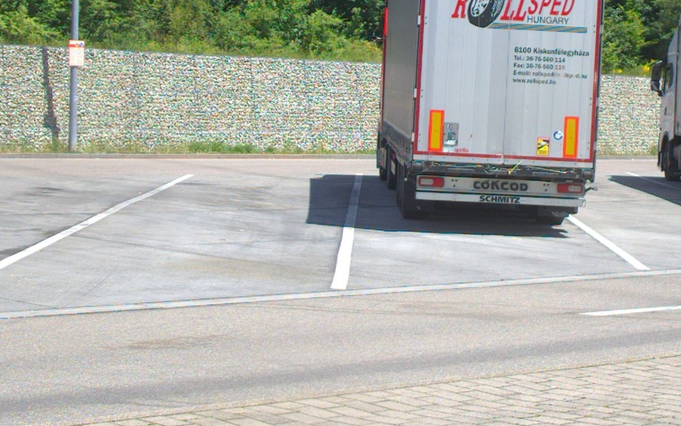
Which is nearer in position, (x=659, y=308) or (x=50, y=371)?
(x=50, y=371)

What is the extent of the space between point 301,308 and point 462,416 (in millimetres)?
7328

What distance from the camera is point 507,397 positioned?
1014 cm

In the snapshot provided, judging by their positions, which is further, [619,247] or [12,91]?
[12,91]

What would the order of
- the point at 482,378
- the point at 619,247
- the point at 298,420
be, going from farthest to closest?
the point at 619,247 → the point at 482,378 → the point at 298,420

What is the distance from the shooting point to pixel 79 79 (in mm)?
48879

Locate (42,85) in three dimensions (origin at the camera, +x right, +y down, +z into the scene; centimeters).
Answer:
(-734, -311, 4797)

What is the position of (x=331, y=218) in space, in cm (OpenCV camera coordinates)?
(-13, 8, 2863)

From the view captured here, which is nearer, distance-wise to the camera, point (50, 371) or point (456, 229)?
point (50, 371)

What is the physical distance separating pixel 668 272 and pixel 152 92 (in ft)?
97.1

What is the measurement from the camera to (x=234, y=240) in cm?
2396

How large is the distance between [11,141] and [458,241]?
77.7 ft

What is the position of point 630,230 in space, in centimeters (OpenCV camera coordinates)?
(425, 25, 2846)

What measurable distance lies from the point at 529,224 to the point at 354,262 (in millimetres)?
7488

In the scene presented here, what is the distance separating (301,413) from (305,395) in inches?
63.5

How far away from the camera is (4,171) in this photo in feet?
124

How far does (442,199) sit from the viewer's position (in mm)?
29015

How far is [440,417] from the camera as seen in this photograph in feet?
31.2

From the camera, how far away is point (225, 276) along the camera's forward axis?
19719mm

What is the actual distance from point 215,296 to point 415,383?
6772 millimetres

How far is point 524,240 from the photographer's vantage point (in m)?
26.2

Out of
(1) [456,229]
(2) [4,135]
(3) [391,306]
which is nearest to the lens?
(3) [391,306]

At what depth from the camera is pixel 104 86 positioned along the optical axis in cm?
4936
